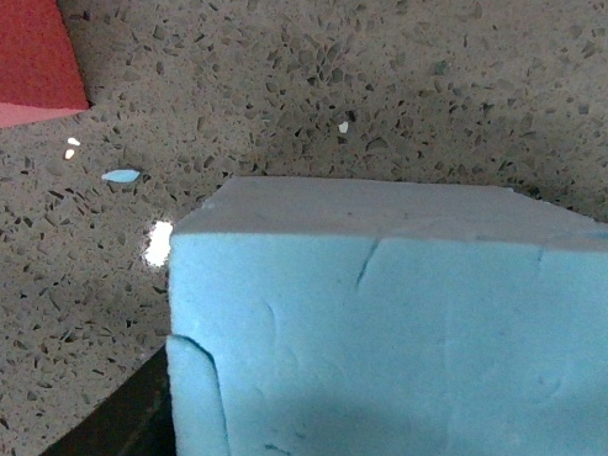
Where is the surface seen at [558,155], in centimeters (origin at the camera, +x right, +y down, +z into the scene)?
(6.3, -1.8, 12.0)

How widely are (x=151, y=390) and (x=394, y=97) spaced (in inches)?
3.28

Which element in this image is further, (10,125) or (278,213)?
(10,125)

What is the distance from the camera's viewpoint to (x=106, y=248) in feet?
0.400

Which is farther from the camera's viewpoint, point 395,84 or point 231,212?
point 395,84

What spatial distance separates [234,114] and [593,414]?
0.304ft

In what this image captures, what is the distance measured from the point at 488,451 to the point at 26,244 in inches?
4.41

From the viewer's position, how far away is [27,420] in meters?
0.128

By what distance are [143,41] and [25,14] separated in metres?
0.028

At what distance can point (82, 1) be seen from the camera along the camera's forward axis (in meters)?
0.111

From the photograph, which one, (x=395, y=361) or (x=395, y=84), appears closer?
(x=395, y=361)

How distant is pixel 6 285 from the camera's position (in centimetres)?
12.3

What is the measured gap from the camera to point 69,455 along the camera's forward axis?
0.062 meters

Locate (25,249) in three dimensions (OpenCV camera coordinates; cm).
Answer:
(-6.8, 0.5, 12.2)

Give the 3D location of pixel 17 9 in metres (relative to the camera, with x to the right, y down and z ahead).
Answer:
(-0.050, -0.038, 0.088)

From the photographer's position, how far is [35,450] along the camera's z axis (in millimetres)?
129

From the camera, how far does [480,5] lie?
115 mm

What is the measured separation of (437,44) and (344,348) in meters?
0.085

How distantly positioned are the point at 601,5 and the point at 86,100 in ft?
0.407

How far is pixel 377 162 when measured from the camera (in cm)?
11.9

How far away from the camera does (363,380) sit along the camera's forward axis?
0.198 ft
